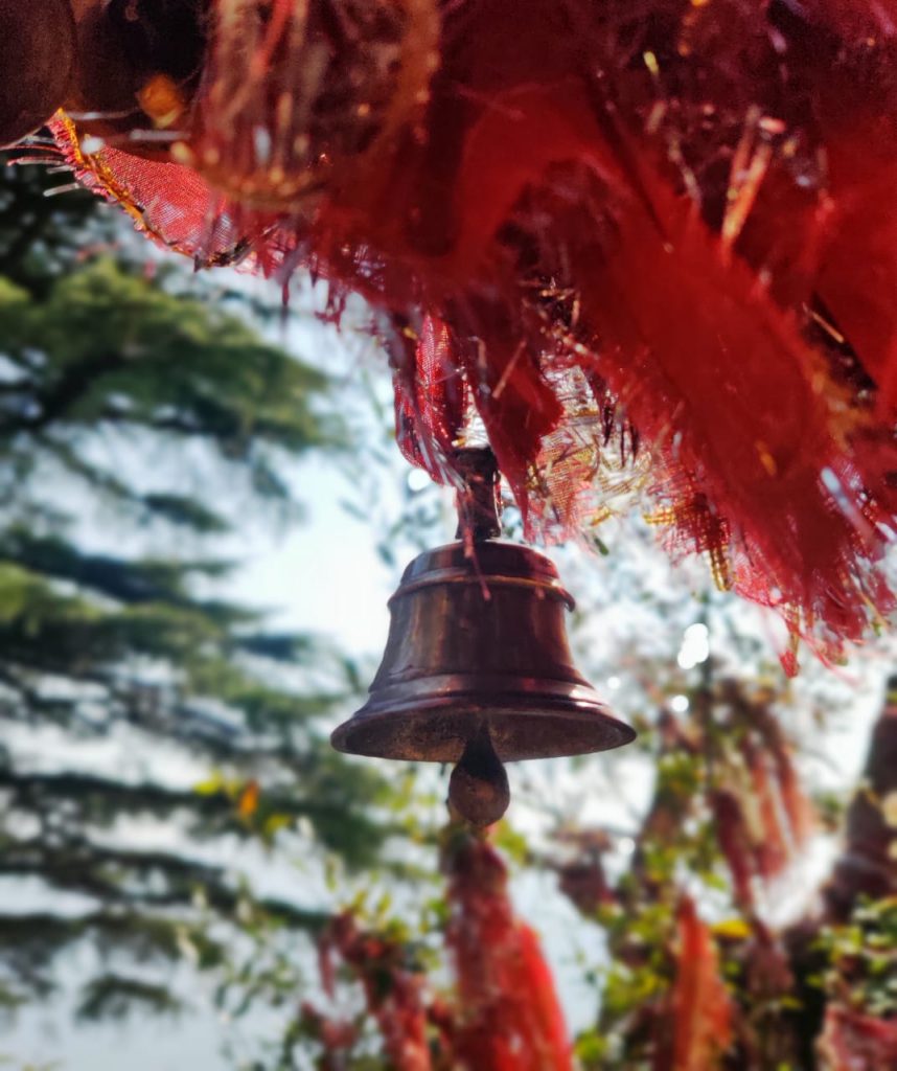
the bell clapper at [480, 782] distance from the bell rim at [465, 718]	47 mm.
3D distance between point [452, 35] and point [736, 318]	87 mm.
deeper object, point [452, 35] vs the bell clapper at [480, 782]	The bell clapper at [480, 782].
